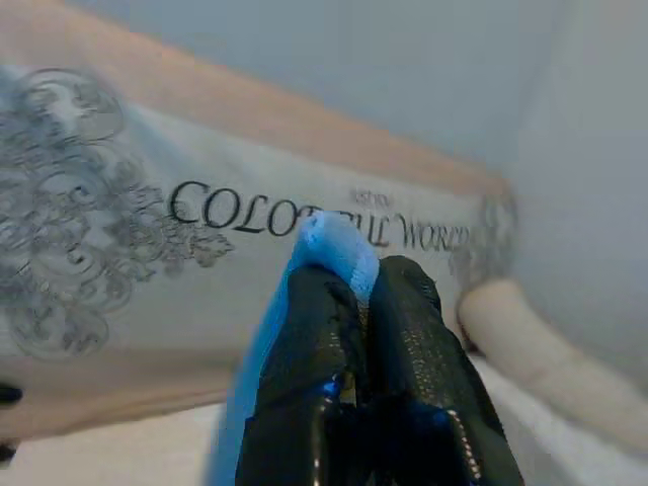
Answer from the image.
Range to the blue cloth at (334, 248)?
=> 87 millimetres
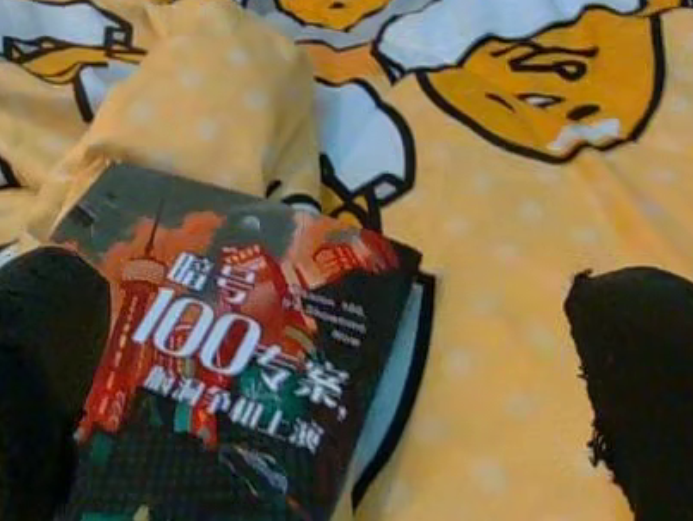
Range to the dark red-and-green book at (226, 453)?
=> 218 millimetres
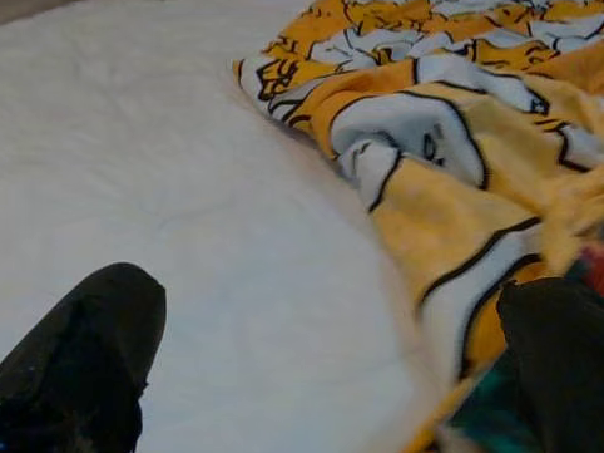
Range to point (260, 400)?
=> 287 millimetres
